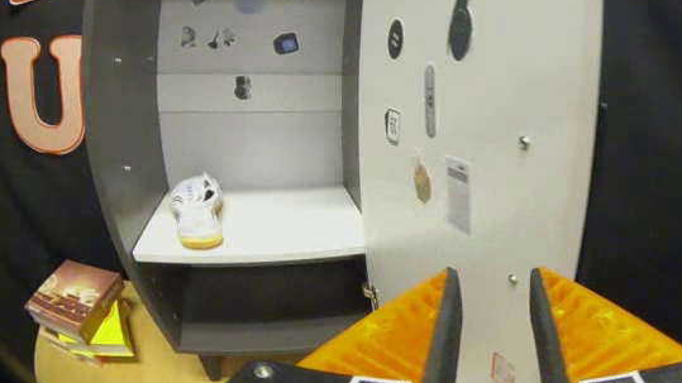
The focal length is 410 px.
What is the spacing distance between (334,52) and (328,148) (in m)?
0.097

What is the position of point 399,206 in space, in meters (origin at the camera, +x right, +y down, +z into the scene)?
(0.026, 0.008, 0.191)

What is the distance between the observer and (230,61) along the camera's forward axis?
332 mm

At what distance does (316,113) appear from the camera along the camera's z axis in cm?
36.3

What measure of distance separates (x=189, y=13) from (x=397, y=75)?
0.776 feet

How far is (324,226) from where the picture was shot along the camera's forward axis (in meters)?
0.309

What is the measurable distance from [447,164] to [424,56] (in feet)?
0.154

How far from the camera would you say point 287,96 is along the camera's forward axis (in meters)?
0.353

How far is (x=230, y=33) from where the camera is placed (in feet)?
1.059

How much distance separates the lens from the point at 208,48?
32.4 centimetres

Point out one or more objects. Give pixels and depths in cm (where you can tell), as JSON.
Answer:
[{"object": "dark shoe cabinet", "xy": [119, 138]}, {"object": "white shelf", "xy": [285, 233], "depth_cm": 29.9}, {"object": "white shoe", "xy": [195, 211], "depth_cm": 27.9}]

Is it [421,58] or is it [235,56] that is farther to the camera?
[235,56]

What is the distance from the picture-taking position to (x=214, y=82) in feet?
1.102

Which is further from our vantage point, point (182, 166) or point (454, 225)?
point (182, 166)

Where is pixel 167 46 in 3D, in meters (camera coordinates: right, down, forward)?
(-0.158, -0.124, 0.315)

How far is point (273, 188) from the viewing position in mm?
378

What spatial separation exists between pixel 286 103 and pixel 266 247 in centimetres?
14.7

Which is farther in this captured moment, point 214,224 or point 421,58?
point 214,224
